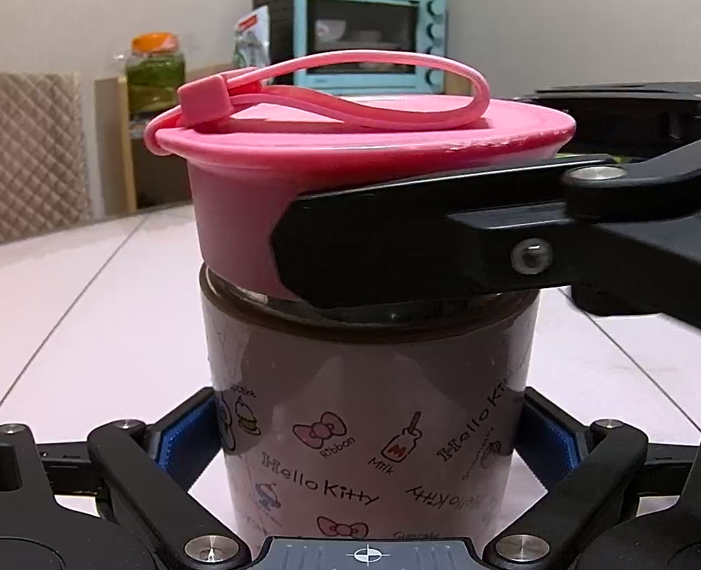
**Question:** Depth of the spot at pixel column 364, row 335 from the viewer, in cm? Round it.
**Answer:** About 9 cm.

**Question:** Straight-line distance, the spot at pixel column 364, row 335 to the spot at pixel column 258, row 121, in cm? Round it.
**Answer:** 5 cm or so.

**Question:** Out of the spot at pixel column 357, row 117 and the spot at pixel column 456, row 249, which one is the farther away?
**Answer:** The spot at pixel column 357, row 117 is further away.

